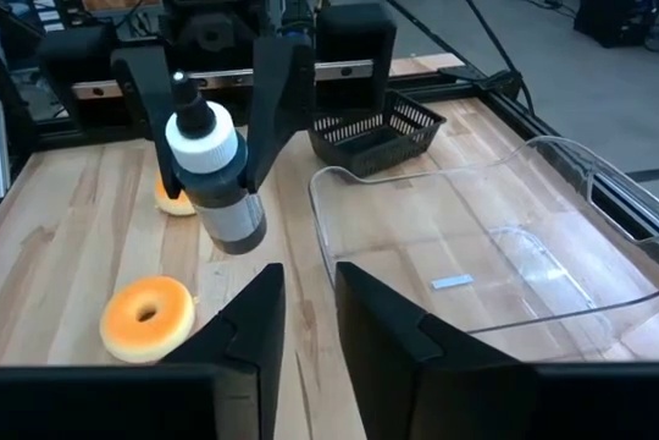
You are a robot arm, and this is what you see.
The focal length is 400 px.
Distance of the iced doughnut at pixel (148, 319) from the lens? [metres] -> 0.346
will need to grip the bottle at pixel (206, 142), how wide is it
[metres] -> 0.031
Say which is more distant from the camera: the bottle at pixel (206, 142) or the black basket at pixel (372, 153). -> black basket
